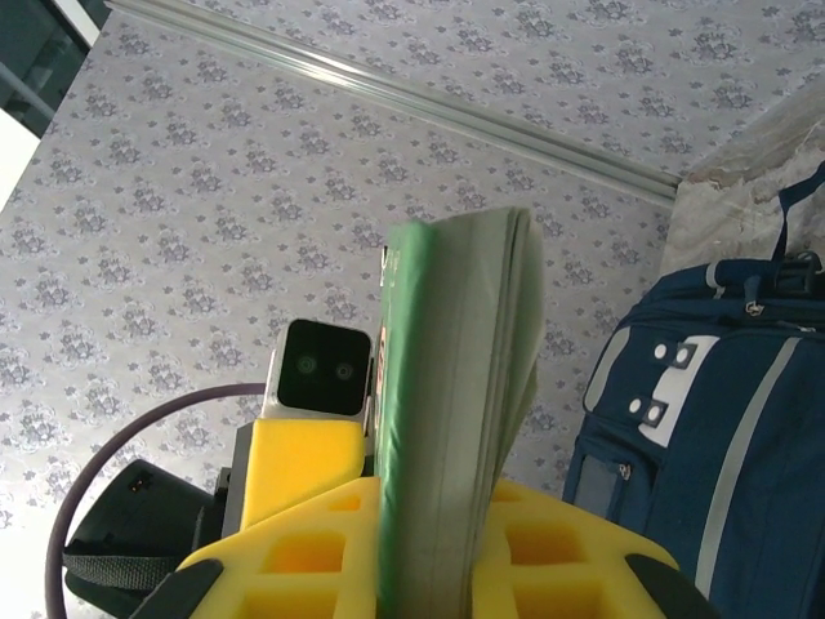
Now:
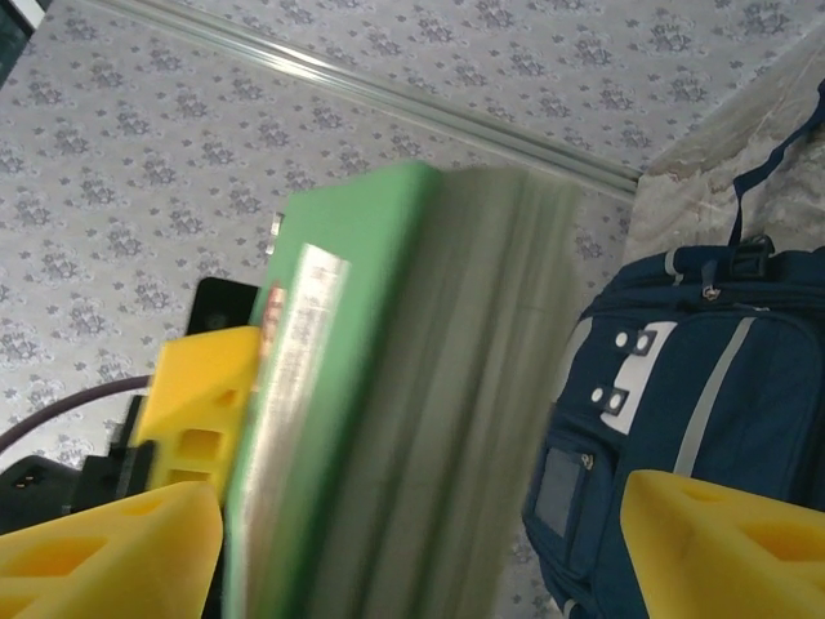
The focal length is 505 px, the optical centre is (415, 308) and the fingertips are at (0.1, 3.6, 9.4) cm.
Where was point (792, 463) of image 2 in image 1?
out of view
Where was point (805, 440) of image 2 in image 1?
out of view
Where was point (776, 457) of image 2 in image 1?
[822, 481]
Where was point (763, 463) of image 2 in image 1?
[806, 489]
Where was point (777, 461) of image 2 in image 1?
[823, 485]
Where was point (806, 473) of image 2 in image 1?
out of view
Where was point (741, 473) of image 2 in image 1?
[783, 498]
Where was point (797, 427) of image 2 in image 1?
out of view
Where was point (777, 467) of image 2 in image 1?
[823, 492]
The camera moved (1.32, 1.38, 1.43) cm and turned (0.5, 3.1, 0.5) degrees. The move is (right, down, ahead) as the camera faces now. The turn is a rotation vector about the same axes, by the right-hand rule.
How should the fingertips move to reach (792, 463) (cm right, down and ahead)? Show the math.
Match in image 1: out of view, so can't triangulate
Depth ≈ 26.2 cm
Right of the camera ≈ 19.8 cm
Down from the camera ≈ 8.1 cm
Offset = (right, down, depth) - fingertips = (19.8, 8.1, 26.2) - (0.1, 3.6, 9.4) = (19.7, 4.5, 16.8) cm
Would the fingertips close on that exact spot? no
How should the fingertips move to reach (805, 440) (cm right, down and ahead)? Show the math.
Match in image 1: out of view, so can't triangulate
Depth ≈ 26.3 cm
Right of the camera ≈ 20.6 cm
Down from the camera ≈ 6.9 cm
Offset = (right, down, depth) - fingertips = (20.6, 6.9, 26.3) - (0.1, 3.6, 9.4) = (20.5, 3.3, 16.9) cm
Would the fingertips close on that exact spot? no
